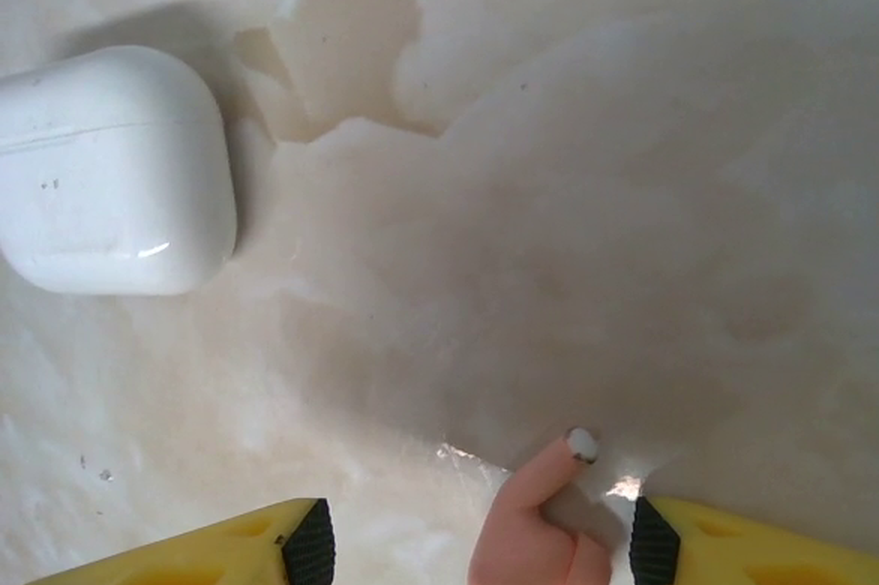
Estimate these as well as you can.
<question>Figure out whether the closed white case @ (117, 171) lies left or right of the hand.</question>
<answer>Left.</answer>
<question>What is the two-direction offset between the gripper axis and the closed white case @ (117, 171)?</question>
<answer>Go 62 millimeters to the left and 49 millimeters up.</answer>
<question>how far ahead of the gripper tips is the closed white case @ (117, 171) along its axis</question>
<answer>Something like 31 millimeters.</answer>
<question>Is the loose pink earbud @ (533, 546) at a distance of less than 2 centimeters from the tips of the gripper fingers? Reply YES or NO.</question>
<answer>YES.</answer>
